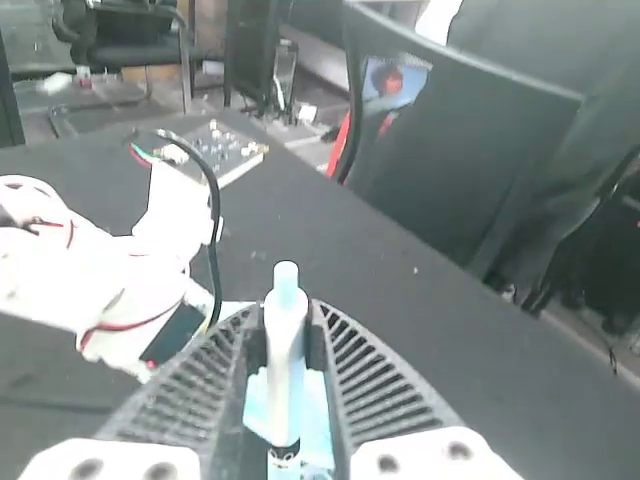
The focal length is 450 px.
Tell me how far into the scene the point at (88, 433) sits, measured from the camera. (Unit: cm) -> Around 33.1 cm.
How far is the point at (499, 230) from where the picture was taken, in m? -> 0.785 m.
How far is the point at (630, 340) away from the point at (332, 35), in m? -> roughly 1.956 m
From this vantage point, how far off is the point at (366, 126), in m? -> Roughly 0.910 m.
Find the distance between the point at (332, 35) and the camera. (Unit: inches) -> The depth is 96.4 in.
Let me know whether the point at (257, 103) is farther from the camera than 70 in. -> Yes.
